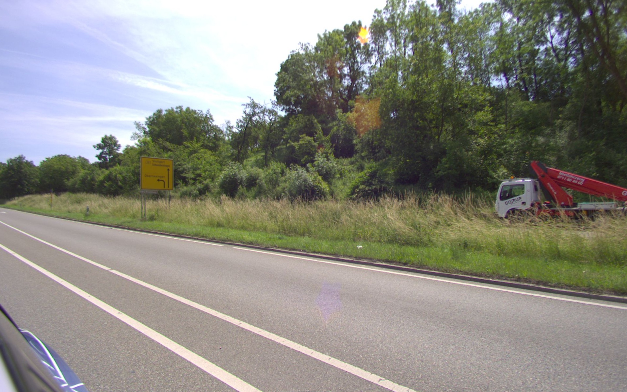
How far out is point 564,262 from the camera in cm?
618

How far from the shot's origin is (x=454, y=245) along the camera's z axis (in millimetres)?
7025

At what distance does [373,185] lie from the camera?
23.2 metres

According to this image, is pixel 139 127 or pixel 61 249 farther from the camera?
pixel 139 127

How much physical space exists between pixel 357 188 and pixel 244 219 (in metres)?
10.4

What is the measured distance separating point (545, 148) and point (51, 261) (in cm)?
3473

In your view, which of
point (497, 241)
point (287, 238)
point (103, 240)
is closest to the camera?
point (497, 241)

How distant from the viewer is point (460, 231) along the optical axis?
8.30m

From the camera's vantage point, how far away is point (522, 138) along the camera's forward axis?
952 inches

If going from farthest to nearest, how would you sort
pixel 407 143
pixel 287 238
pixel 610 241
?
pixel 407 143 → pixel 287 238 → pixel 610 241

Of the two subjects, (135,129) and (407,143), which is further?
(135,129)

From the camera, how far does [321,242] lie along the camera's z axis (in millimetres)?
9529

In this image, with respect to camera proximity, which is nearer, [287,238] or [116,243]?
[287,238]

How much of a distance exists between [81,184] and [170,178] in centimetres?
5334

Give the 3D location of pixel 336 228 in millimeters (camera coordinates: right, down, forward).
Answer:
(943, 1120, 11048)

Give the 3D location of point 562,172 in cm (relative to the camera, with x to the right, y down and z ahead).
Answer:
(1096, -92, 1410)

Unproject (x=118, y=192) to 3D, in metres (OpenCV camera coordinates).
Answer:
(-30.32, -0.31, 51.79)

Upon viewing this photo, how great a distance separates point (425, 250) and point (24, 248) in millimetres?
12476

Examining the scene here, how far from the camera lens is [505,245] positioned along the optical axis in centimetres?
744

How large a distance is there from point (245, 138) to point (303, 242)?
1634 inches

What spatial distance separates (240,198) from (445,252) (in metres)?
24.5

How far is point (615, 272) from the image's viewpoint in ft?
17.7

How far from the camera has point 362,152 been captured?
4022 cm
